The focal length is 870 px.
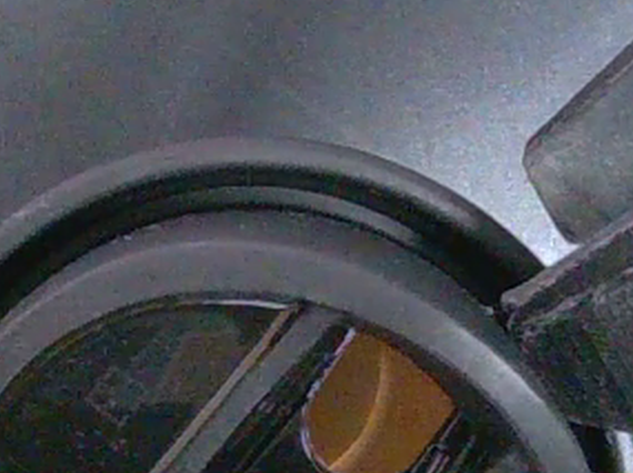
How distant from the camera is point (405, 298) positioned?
0.08 metres

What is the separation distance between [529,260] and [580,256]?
0.058 ft

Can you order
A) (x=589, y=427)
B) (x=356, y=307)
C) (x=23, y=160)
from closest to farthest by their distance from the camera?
(x=356, y=307)
(x=589, y=427)
(x=23, y=160)

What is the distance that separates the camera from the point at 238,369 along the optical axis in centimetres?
8.1

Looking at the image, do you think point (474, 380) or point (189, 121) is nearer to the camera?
point (474, 380)

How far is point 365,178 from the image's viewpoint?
9.4 centimetres

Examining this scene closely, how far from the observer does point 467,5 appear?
20.6 centimetres

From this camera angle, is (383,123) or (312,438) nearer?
(312,438)

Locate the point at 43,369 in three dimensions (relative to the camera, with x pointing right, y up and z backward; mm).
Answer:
(-25, -12, -78)

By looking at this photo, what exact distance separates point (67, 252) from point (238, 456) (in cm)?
2.7

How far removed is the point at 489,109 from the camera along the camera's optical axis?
20.8 cm

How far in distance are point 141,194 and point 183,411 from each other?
23 millimetres

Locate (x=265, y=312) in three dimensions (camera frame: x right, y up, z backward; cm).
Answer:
(-0.5, -0.7, -7.9)

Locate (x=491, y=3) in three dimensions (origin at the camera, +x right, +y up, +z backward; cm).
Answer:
(4.1, 5.4, -20.7)

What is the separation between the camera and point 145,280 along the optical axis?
2.99 inches

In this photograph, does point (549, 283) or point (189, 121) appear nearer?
point (549, 283)

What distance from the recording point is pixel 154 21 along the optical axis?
201 mm

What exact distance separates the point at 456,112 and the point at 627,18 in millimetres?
46

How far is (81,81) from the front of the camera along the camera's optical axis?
0.20 m

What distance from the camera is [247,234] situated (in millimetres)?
78

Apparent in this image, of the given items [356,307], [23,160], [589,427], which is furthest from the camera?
[23,160]
